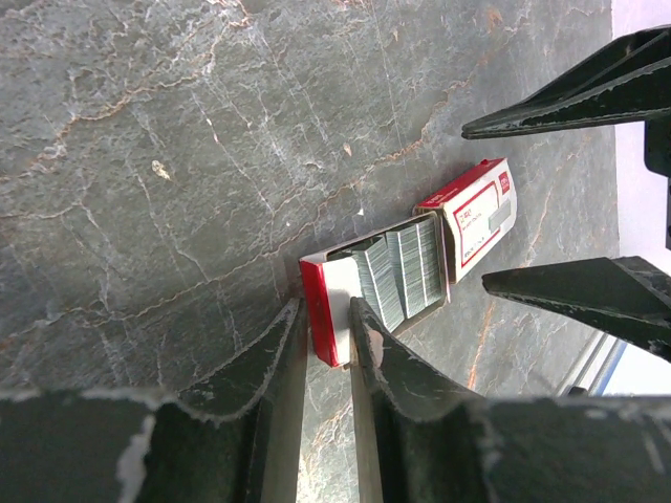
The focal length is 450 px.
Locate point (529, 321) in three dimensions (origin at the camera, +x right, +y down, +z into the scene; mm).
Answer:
(130, 47, 303)

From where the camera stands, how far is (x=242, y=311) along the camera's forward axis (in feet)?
0.450

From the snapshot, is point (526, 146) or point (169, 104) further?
point (526, 146)

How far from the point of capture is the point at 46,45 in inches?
3.83

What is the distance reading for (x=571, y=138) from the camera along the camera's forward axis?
1.152 feet

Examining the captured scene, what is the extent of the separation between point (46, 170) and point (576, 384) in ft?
1.362

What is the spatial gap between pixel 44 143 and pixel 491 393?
0.251m

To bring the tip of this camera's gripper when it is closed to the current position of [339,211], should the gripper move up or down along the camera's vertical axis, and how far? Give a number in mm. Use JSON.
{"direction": "up", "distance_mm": 34}

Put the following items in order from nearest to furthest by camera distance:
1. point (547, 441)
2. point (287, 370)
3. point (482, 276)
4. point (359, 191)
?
point (547, 441), point (287, 370), point (359, 191), point (482, 276)

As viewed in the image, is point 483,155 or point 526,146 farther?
point 526,146

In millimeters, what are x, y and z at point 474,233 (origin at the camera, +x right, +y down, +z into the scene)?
(62, -8, 203)

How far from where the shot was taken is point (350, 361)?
0.461 ft

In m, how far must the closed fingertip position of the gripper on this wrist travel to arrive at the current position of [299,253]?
0.021

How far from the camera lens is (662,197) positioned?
465mm

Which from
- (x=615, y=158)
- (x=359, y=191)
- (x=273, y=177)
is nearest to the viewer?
(x=273, y=177)

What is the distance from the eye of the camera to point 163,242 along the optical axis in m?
0.118

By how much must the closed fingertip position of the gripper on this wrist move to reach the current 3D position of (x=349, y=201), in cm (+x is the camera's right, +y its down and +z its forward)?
(0.8, -3.8, 2.0)

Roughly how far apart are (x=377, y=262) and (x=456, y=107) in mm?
107

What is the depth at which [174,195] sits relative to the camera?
0.120 m

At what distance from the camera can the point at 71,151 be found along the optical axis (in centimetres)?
10.2

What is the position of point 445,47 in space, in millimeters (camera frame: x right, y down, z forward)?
(51, -96, 213)

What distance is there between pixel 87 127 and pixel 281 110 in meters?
0.059

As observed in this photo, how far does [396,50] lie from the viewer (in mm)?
186

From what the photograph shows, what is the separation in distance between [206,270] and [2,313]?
48 mm

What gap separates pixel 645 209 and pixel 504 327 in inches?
12.33

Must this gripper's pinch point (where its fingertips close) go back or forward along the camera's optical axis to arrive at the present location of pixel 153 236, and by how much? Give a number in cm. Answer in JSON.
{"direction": "back", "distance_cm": 3.3}

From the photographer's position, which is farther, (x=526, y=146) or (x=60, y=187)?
(x=526, y=146)
